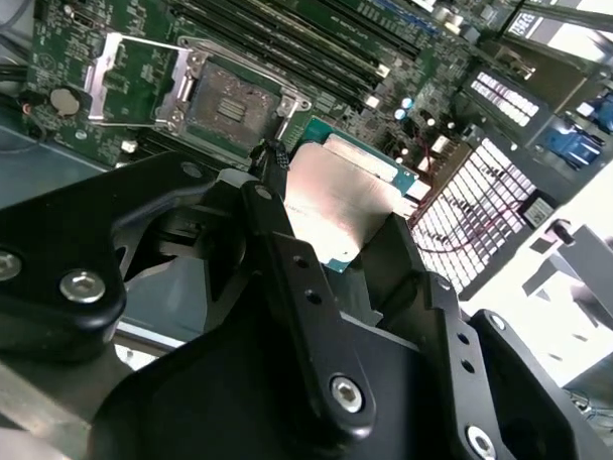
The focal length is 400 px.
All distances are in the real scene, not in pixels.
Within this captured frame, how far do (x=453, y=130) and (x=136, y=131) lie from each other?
241 mm

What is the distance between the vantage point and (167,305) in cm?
25.4

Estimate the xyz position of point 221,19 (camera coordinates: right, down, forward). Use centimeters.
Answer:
(-5.7, -14.1, 26.3)

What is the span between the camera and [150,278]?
263 millimetres

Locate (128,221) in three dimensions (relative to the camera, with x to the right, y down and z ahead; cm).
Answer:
(-3.7, -0.2, 8.3)

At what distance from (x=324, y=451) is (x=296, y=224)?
10.3 cm

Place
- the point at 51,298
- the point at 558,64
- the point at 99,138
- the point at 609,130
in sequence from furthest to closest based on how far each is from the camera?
the point at 99,138, the point at 558,64, the point at 609,130, the point at 51,298

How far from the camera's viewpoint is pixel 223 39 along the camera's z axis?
0.271 metres

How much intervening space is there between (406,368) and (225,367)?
0.135 feet

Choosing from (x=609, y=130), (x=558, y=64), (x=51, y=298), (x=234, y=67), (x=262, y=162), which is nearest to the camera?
(x=51, y=298)

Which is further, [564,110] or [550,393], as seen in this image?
[564,110]

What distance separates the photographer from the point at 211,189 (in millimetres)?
112

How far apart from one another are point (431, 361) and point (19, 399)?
0.257 ft

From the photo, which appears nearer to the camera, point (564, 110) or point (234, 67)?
point (564, 110)

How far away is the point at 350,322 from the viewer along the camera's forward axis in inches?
3.58

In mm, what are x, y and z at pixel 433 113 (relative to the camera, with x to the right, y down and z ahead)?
(96, -89, 303)

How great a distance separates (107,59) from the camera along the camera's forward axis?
9.13 inches

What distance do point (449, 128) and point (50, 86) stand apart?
11.83 inches

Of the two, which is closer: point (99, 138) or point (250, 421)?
point (250, 421)

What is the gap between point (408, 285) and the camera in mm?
130

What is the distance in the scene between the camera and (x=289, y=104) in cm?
29.6

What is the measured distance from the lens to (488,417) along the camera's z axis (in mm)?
77
